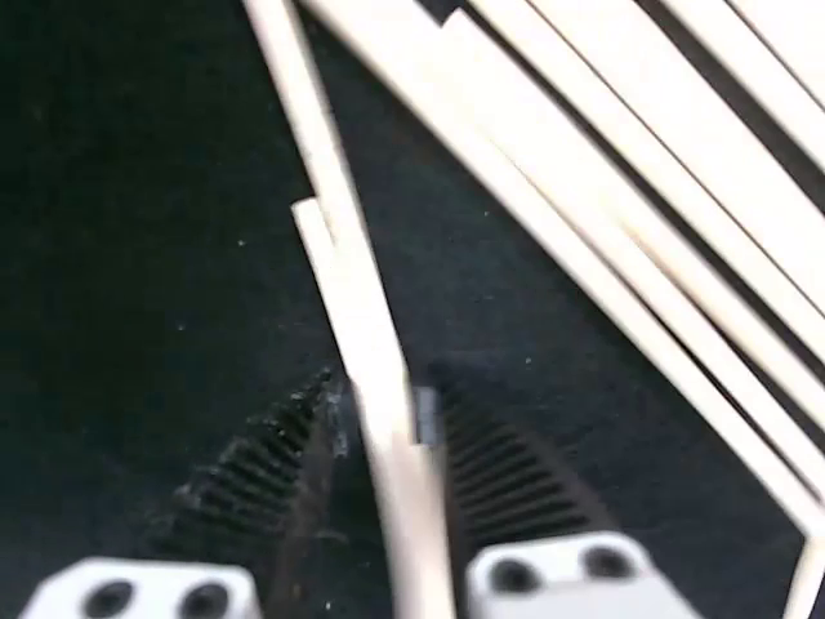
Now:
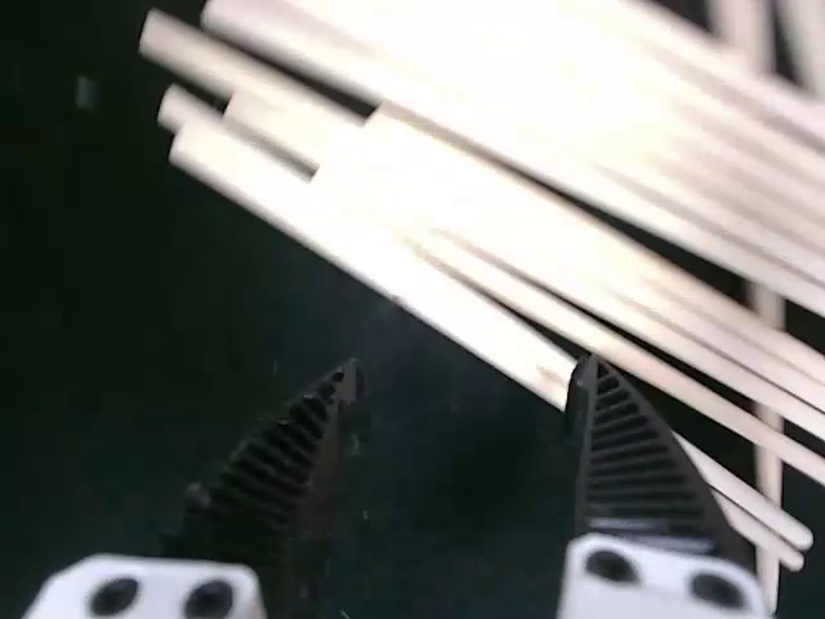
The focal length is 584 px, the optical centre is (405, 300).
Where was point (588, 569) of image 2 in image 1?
on the gripper
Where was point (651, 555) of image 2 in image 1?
on the gripper
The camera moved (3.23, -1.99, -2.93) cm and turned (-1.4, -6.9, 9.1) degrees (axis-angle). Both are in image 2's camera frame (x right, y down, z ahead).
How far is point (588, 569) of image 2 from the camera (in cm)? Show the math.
Match in image 1: it moves with the camera, so can't triangulate
Depth: about 7.5 cm
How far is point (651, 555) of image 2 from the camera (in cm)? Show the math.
Match in image 1: it moves with the camera, so can't triangulate
Depth: about 7.4 cm
